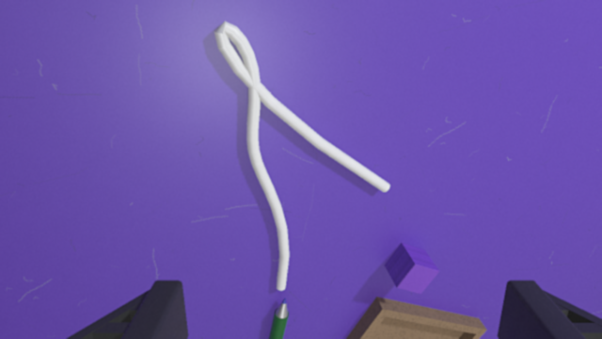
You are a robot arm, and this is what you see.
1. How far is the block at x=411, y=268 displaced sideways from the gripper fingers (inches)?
right 2.5 in
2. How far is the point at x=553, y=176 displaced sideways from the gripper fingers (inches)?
right 6.9 in
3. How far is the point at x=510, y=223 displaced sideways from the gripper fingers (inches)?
right 5.9 in
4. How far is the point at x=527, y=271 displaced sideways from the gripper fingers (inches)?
right 7.2 in
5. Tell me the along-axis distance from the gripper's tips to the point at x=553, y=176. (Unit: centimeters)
19.9 cm
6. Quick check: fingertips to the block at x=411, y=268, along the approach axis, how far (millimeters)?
160 mm
